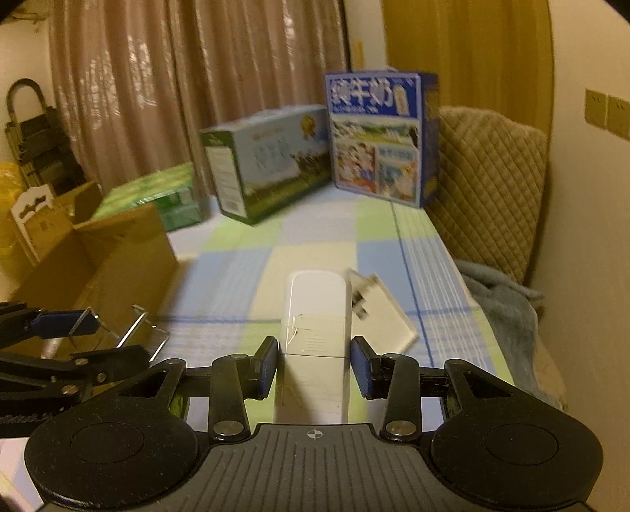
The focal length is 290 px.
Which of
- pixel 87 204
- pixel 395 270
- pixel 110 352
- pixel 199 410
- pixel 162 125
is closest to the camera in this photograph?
pixel 110 352

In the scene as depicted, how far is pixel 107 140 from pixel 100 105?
239 mm

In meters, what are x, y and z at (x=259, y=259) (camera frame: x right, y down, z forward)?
(-0.094, -0.021, 0.493)

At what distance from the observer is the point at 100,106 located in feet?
4.01

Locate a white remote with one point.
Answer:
(315, 335)

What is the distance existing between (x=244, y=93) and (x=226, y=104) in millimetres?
106

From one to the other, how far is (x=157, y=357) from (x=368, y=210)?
0.47 meters

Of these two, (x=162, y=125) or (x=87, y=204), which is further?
(x=162, y=125)

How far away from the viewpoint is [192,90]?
119.4cm

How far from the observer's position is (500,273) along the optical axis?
2.329 feet

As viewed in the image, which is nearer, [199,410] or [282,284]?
[199,410]

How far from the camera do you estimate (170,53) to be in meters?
1.08

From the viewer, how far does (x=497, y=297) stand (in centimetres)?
65.4

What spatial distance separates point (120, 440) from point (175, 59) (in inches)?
67.13

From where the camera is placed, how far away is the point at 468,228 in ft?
2.29

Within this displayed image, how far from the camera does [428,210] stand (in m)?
0.67

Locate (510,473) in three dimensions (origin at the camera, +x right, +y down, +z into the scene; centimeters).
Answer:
(3.7, 3.8, 3.6)

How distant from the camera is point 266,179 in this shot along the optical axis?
0.57 m
